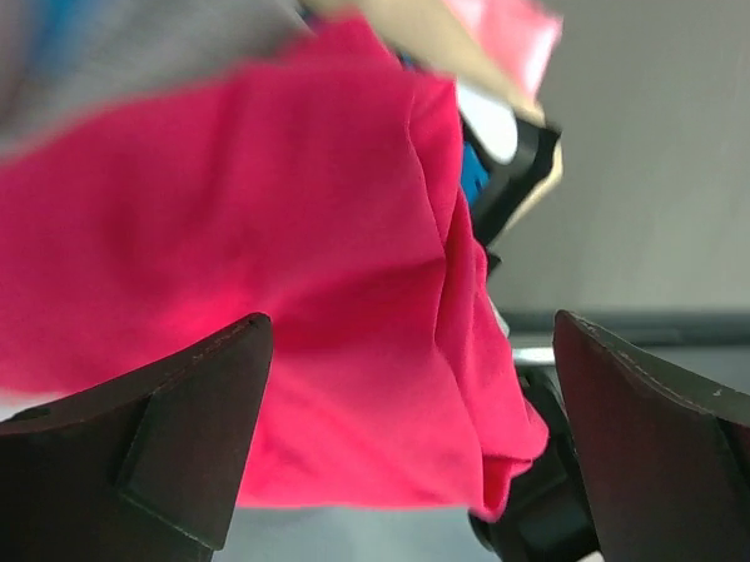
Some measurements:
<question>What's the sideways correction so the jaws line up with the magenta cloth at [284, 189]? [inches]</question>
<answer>That's 1.5 in to the left.</answer>
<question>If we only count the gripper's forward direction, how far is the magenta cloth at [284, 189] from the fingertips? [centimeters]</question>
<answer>2.8 cm forward.</answer>
